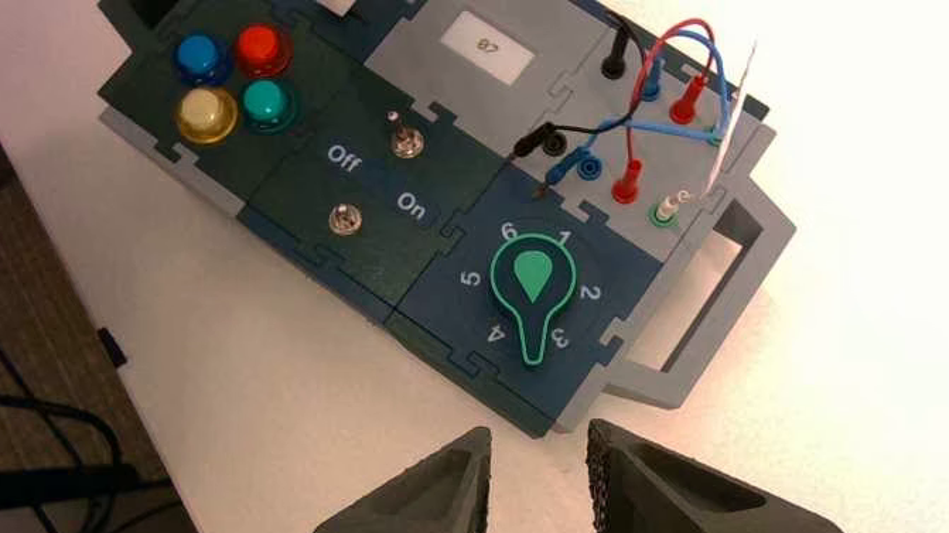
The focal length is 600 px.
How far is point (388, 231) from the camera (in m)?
0.316
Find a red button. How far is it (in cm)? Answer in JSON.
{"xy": [260, 48], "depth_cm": 32.3}
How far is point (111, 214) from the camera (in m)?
0.410
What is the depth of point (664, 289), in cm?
31.0
